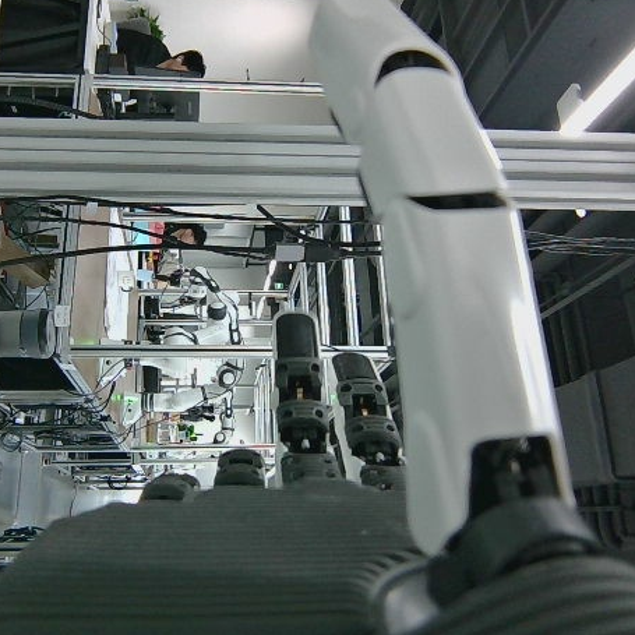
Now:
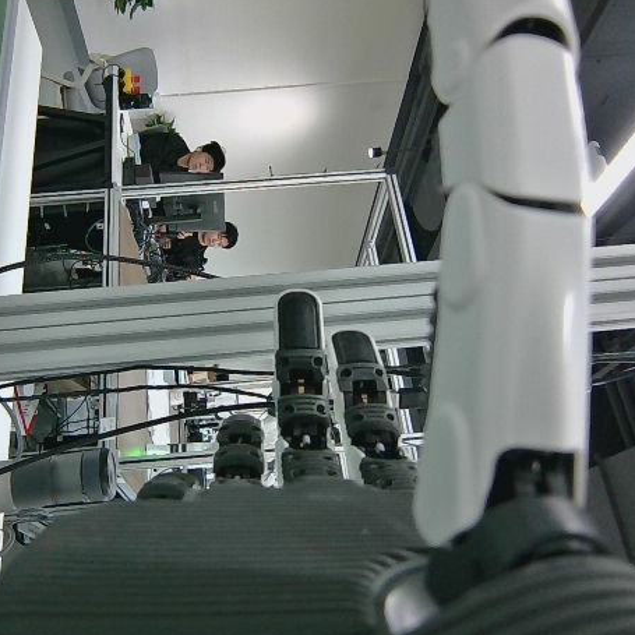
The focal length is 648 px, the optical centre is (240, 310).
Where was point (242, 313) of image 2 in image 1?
[165, 154]
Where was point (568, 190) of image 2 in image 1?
moved
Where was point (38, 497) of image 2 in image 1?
out of view
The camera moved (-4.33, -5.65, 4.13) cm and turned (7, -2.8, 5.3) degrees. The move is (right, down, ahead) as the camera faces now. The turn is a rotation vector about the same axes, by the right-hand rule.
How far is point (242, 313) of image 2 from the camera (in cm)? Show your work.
In image 1: (165, 154)
Lens distortion: small
Corrected for the turn = (165, 154) rotated by (-7, 2.8, -5.3) degrees = (188, 242)
Disparity in y = 242 - 313 = -71 px
Pixels from centre = 242 - 310 = -68 px
Depth = (focal length · move down - pixels from centre · move ahead) / disparity = (648 · (-5.65) - (-68) · 4.13) / (-71) = (-3661.2 - (-280.84)) / (-71) = -3380.36 / (-71) = 47.6 cm
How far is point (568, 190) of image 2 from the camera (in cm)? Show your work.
In image 1: it moved, so can't triangulate
Estimated depth ≈ 10.4 cm
